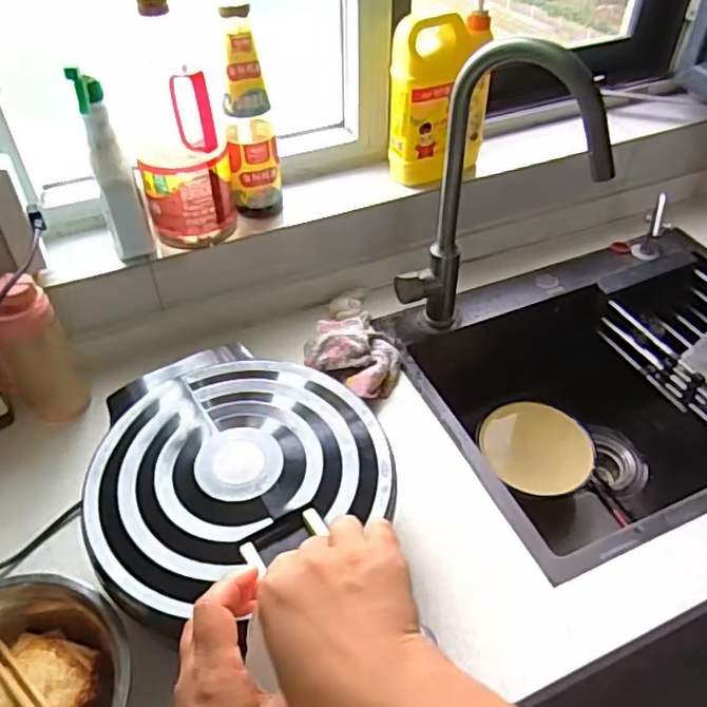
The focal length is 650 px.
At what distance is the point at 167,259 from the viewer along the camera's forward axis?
0.883 m

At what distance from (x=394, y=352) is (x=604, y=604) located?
0.400 metres

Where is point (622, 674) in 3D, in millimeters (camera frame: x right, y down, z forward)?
(638, 764, 1539)

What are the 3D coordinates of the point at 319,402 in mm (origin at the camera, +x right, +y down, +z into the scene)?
(-37, 53, 693)

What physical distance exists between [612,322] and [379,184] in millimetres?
433

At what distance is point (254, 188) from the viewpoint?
884 millimetres

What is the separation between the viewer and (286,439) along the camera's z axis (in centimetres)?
65.3

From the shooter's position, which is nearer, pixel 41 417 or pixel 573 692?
pixel 41 417

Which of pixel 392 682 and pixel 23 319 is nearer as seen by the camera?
pixel 392 682

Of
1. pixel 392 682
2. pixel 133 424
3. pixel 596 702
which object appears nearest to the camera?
pixel 392 682

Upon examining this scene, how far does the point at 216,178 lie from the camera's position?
81.9cm

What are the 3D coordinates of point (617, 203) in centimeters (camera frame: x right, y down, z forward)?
(46.3, -26.3, 113.3)

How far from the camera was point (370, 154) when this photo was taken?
1025 mm

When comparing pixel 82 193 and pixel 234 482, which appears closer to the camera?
pixel 234 482

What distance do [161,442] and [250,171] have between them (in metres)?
0.398

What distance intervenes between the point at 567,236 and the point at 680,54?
0.365 m

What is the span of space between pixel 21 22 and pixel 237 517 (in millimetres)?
679

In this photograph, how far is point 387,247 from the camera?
1.001 m

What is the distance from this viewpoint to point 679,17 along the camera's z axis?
1.152 meters

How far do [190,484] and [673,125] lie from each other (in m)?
1.067

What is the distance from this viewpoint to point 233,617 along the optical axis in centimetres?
37.5

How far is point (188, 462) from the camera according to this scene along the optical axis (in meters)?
0.636

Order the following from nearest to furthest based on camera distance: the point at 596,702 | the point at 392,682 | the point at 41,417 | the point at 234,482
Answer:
the point at 392,682 < the point at 234,482 < the point at 41,417 < the point at 596,702
